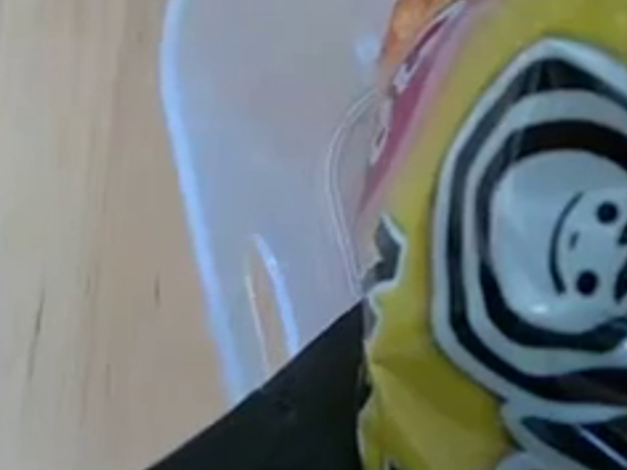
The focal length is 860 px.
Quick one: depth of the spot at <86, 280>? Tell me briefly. About 188mm from the camera.
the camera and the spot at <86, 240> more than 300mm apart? no
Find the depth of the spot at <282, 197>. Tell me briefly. 185mm from the camera.
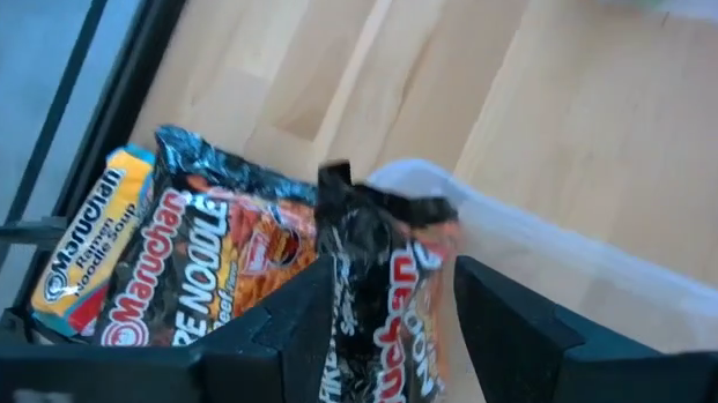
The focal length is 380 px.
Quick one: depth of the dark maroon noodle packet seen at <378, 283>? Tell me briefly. About 118mm from the camera.
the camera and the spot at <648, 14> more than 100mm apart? yes
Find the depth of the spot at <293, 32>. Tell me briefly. 266mm from the camera.
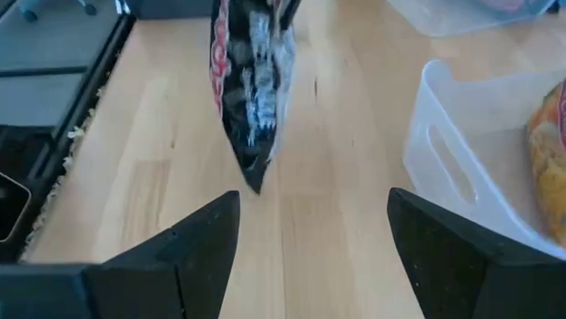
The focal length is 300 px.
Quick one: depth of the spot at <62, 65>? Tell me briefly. About 1635mm from the camera.
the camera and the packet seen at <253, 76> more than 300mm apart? no
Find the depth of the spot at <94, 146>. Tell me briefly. 277mm from the camera.
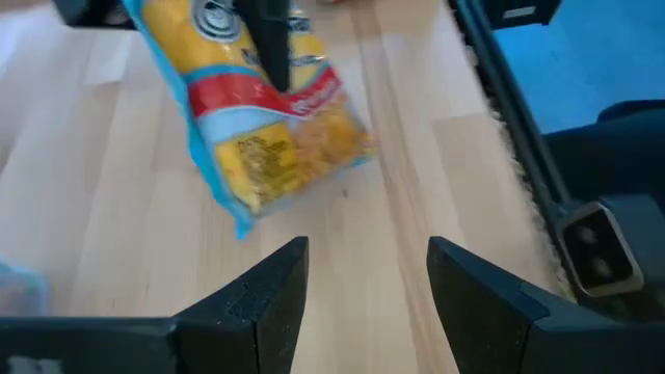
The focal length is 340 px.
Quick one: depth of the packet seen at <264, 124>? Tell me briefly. About 164mm from the camera.
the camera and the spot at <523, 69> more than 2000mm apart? no
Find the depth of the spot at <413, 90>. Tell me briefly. 287mm from the camera.
